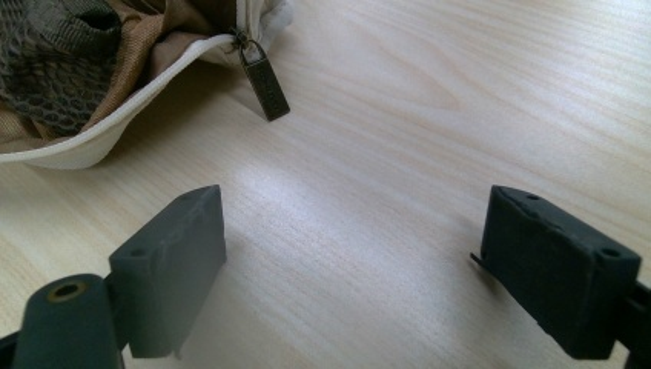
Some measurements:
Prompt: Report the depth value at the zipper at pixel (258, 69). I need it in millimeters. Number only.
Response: 125

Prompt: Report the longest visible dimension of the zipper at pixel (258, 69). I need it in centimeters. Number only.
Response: 3.4

